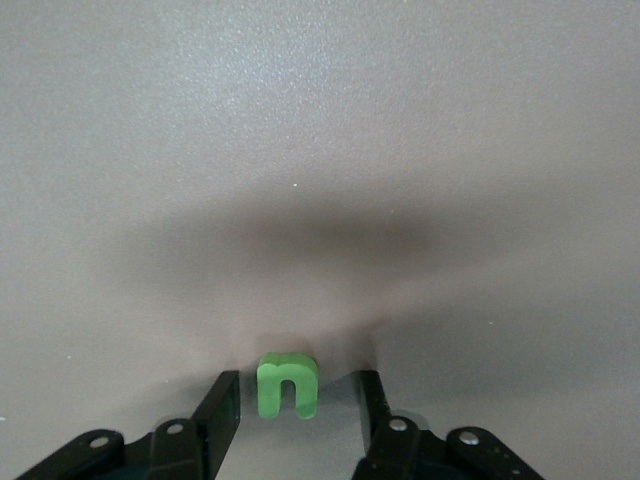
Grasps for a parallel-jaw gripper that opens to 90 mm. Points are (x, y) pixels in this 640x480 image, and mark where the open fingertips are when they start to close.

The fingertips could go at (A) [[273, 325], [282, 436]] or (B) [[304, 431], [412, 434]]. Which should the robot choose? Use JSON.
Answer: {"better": "A", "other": "misses"}

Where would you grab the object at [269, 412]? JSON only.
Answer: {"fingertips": [[232, 383], [346, 383]]}

